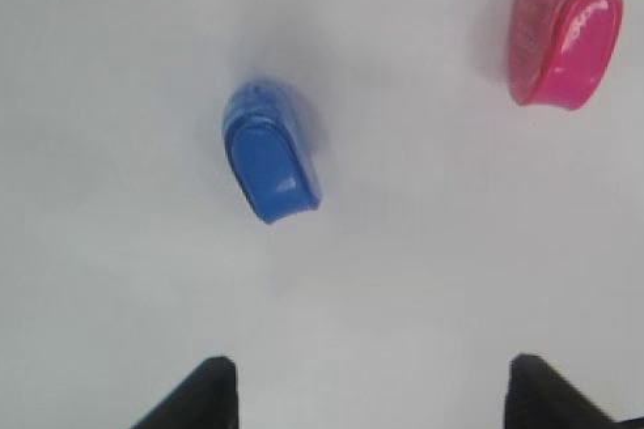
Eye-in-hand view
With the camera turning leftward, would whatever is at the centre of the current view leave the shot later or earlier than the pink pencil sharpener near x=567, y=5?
Later
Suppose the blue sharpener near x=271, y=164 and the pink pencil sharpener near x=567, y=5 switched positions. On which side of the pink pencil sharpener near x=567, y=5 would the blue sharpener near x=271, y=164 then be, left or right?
Right
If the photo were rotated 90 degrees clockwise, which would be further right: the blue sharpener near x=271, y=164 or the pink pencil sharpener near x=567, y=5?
The pink pencil sharpener
